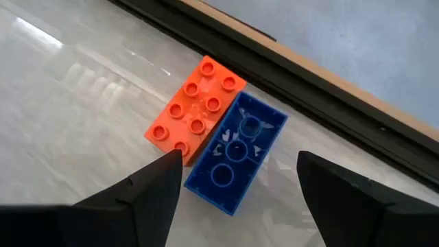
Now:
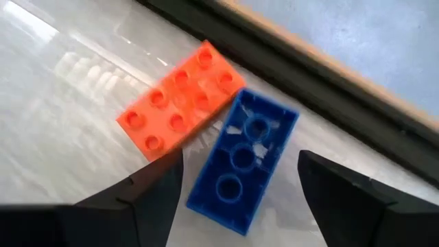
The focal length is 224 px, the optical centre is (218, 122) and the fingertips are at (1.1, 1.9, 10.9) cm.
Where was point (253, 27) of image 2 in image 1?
[249, 41]
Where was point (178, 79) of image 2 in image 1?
[189, 89]
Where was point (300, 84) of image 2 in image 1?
[294, 91]
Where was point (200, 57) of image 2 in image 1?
[203, 68]
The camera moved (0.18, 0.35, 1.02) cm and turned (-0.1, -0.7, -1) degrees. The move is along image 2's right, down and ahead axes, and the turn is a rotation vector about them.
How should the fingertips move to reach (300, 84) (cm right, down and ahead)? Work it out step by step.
Match in image 1: (294, 91)
Lens distortion: small
Corrected for the turn = (294, 91) rotated by (0.1, 0.7, 1) degrees = (298, 92)
Parallax in y = 92 - 84 = 8 px, too small to triangulate
Depth ~ 12.6 cm
Right of the camera = (x - centre x) * depth / focal length = (300 - 218) * 12.6 / 224 = 4.6 cm
Down from the camera = (y - centre y) * depth / focal length = (84 - 122) * 12.6 / 224 = -2.1 cm
From the fingertips = (right, down, depth) - fingertips = (4.6, -2.1, 12.6) - (1.1, 1.9, 10.9) = (3.5, -4.0, 1.7) cm
Between the fingers? no
